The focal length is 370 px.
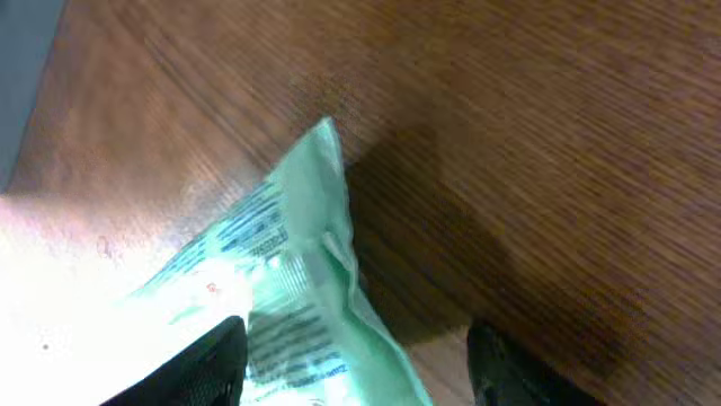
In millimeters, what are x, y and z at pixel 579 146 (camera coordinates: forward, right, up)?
(86, 53, 13)

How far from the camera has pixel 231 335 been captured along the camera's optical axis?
83mm

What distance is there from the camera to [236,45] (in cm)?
14.2

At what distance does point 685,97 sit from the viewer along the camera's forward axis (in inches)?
3.03

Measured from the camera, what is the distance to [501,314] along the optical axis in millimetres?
94

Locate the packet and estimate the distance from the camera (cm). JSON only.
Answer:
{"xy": [304, 259], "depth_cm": 8.6}

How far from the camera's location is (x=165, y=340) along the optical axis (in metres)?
0.147

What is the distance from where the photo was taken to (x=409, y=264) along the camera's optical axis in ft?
0.350

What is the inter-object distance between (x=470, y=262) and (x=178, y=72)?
0.471 feet

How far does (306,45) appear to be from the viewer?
0.411 ft

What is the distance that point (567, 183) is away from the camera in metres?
0.087

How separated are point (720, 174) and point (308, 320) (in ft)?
0.305

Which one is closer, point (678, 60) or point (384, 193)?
point (678, 60)

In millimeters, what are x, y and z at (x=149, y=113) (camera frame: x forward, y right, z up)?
(169, -97, 41)

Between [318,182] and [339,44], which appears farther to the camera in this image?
[339,44]

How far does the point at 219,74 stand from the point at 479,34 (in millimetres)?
101

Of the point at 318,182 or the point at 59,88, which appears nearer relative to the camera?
the point at 318,182

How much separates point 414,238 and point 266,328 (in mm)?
47
